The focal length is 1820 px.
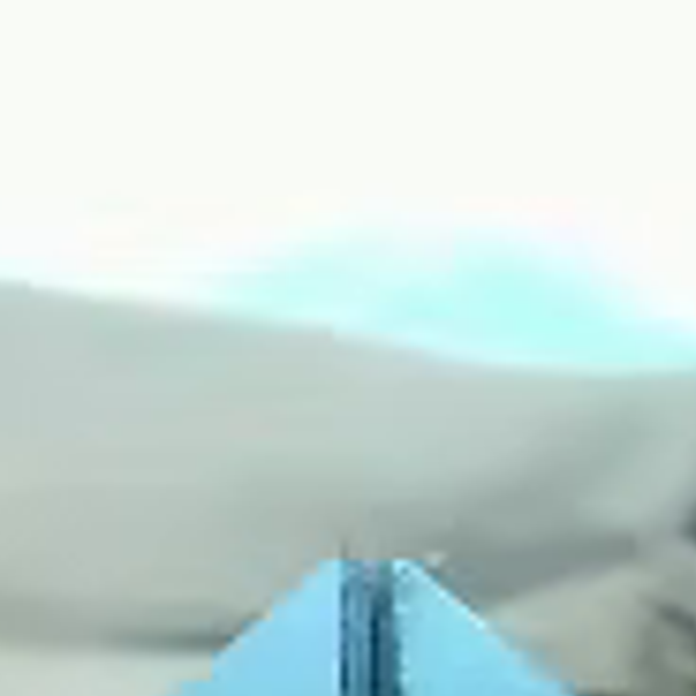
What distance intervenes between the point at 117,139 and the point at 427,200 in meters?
0.082

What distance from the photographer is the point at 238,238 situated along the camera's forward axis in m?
0.384

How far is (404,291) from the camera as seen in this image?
413 mm

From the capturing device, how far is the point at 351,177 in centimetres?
40.0

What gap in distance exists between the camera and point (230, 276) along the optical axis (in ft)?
1.257

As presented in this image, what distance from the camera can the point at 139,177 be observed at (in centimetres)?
36.7

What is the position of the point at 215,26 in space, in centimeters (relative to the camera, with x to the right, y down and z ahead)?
(-2.7, -6.5, 37.1)

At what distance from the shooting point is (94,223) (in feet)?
1.191

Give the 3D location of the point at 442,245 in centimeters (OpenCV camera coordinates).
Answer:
(2.2, -2.4, 41.8)

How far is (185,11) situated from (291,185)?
1.80 inches

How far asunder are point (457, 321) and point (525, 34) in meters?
0.069

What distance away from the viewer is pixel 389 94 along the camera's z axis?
402mm

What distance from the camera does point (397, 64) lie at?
401 mm

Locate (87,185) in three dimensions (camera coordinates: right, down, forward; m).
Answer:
(-0.051, -0.032, 0.360)

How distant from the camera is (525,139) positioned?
430 millimetres
